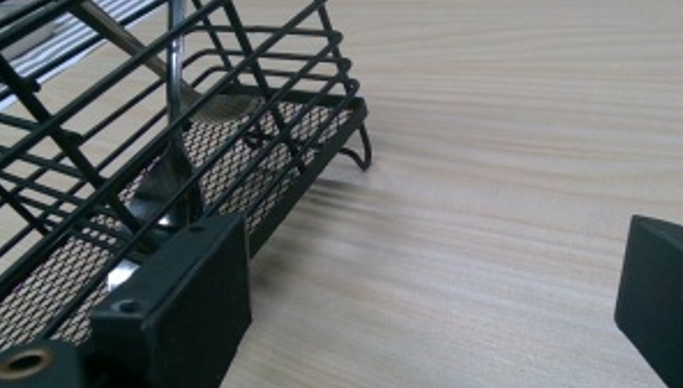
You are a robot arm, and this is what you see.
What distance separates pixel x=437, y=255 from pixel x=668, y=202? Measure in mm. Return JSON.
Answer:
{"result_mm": 81}
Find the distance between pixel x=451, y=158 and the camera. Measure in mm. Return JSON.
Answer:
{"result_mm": 209}
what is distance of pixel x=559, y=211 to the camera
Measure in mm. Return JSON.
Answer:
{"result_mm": 173}
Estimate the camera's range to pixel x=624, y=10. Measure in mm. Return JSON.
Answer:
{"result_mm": 254}
